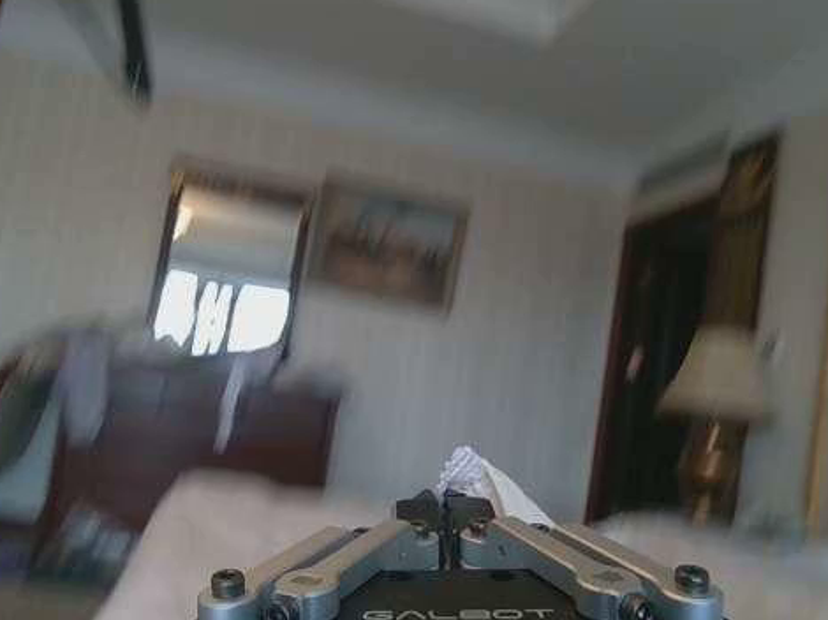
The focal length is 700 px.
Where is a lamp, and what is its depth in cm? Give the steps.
Position in the image: (716, 390)
Endpoints: (698, 329), (734, 507)
Size in pixels = sqrt((734 - 698)^2 + (507 - 329)^2) = 182 px
Actual size: about 70.5 cm
Distance from the camera = focal length * actual size / size in pixels = 700 * 70.5 / 182 = 271.2 cm
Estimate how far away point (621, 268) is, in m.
4.044
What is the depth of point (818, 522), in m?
2.413
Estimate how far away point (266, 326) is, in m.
3.560
